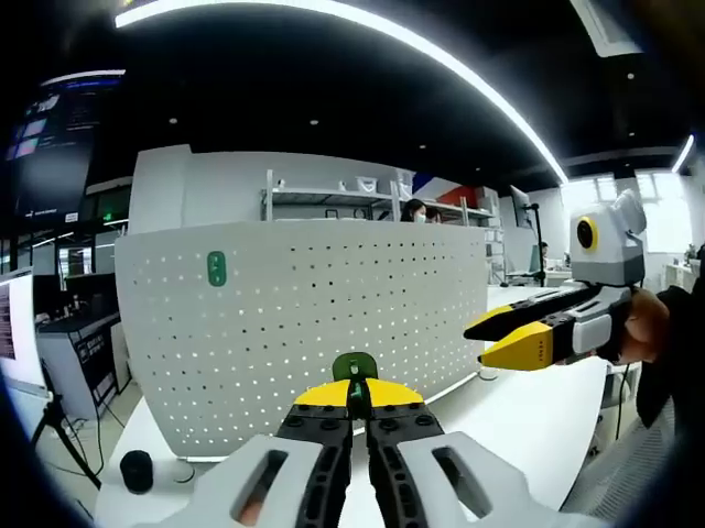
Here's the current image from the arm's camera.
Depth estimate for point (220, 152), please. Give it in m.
2.36 m.
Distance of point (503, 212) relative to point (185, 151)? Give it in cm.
611 cm.
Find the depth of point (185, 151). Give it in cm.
199 cm.
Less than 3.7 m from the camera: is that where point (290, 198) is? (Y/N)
Y.
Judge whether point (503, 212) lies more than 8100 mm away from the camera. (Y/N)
N.
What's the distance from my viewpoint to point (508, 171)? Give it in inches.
147 in.
